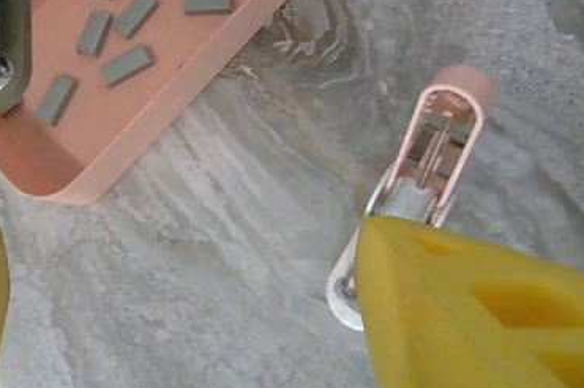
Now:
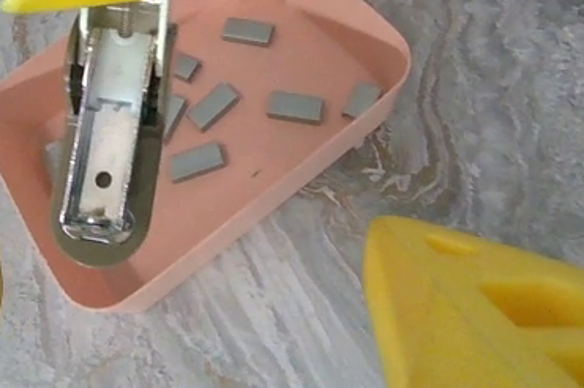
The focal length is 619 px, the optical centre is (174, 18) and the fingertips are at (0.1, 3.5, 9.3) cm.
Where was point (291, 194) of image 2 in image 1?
[213, 76]
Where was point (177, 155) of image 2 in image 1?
[108, 62]
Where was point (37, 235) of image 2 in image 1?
out of view
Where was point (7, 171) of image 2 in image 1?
out of view
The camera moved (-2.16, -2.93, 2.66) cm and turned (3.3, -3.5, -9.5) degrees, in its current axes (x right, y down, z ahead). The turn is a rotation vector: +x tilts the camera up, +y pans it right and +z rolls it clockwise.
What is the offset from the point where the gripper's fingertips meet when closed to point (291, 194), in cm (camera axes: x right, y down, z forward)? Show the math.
Match in image 1: (213, 76)
Lens distortion: small
Corrected for the turn = (213, 76) rotated by (-3.3, 3.5, 9.5) degrees = (238, 121)
Disparity in y = 121 - 194 = -73 px
Pixels from centre = 121 - 18 = 103 px
Depth = (focal length · move down - pixels from centre · move ahead) / disparity = (619 · (-2.93) - 103 · 2.66) / (-73) = (-1813.67 - 273.98) / (-73) = -2087.65 / (-73) = 28.6 cm
Right of the camera = (x - centre x) · depth / focal length = (291 - 174) · 28.6 / 619 = 5.4 cm
Down from the camera = (y - centre y) · depth / focal length = (194 - 18) · 28.6 / 619 = 8.1 cm
Offset = (right, down, depth) - fingertips = (5.4, 8.1, 28.6) - (0.1, 3.5, 9.3) = (5.3, 4.6, 19.3) cm
If I closed now, would that point be between the fingertips? no
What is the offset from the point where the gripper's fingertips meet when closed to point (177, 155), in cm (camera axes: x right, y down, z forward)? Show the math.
Match in image 1: (108, 62)
Lens distortion: small
Corrected for the turn = (108, 62) rotated by (-3.3, 3.5, 9.5) degrees = (136, 89)
Disparity in y = 89 - 155 = -66 px
Pixels from centre = 89 - 18 = 71 px
Depth = (focal length · move down - pixels from centre · move ahead) / disparity = (619 · (-2.93) - 71 · 2.66) / (-66) = (-1813.67 - 188.86) / (-66) = -2002.53 / (-66) = 30.3 cm
Right of the camera = (x - centre x) · depth / focal length = (177 - 174) · 30.3 / 619 = 0.1 cm
Down from the camera = (y - centre y) · depth / focal length = (155 - 18) · 30.3 / 619 = 6.7 cm
Offset = (right, down, depth) - fingertips = (0.1, 6.7, 30.3) - (0.1, 3.5, 9.3) = (0.0, 3.2, 21.0) cm
If I closed now, would that point be between the fingertips? no
